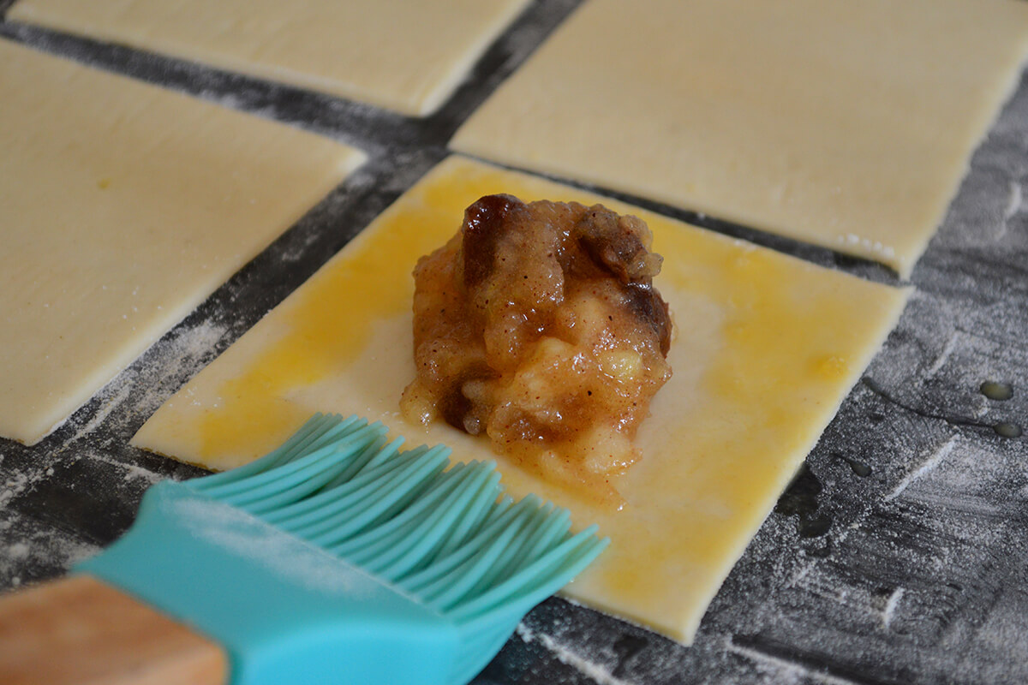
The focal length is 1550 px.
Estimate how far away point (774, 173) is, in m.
0.288
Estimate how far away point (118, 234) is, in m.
0.273
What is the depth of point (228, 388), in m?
0.244
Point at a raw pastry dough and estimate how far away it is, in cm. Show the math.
Location: (688, 441)
Edges: (200, 372), (829, 410)
Size in pixels = √((829 - 200)² + (410 - 372)²) = 630 px
Physical size ≈ 10.0 cm
Depth = focal length · physical size / size in pixels = 1550 · 10.0 / 630 = 24.6 cm
